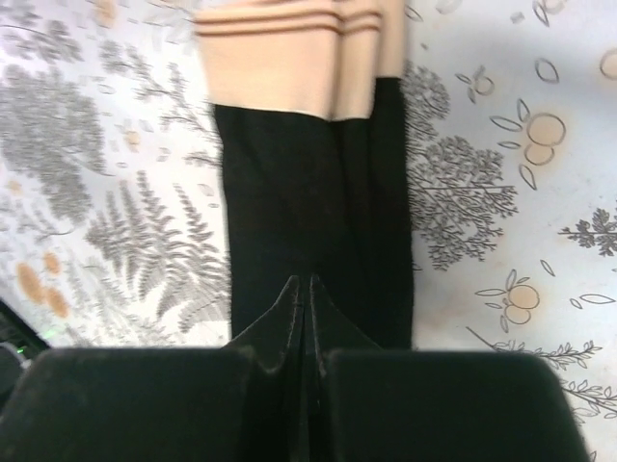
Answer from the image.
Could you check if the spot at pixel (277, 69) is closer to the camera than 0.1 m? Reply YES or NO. NO
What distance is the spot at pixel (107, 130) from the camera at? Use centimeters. The camera is 22.6 cm from the spot at pixel (107, 130).
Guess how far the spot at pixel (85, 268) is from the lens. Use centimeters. I'd say 28.4 cm.
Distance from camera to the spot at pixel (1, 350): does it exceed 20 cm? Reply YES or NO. YES
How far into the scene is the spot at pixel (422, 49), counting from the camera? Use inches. Depth: 5.2 in.
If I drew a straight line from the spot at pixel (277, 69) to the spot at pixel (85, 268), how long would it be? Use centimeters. It comes to 23.4 cm.
